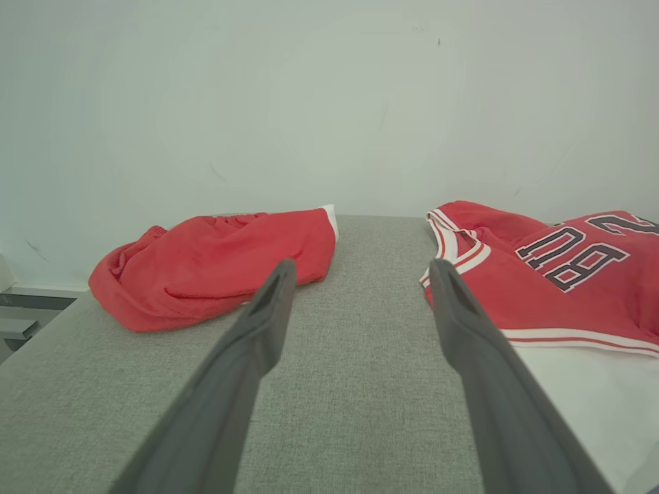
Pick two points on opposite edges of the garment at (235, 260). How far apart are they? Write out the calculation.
Physical size ≈ 22.6 cm
Edges: (93, 293), (337, 238)
Size in the image = √((337 - 93)² + (293 - 238)²) = 250 px
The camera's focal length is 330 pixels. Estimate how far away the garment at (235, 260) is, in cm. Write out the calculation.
Distance from the camera = focal length × physical size / size in the image = 330 × 22.6 / 250 = 29.8 cm
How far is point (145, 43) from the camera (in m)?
0.546
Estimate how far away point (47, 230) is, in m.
0.710
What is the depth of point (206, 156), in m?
0.630
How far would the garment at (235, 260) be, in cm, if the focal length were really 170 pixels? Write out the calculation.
Distance from the camera = focal length × physical size / size in the image = 170 × 22.6 / 250 = 15.4 cm
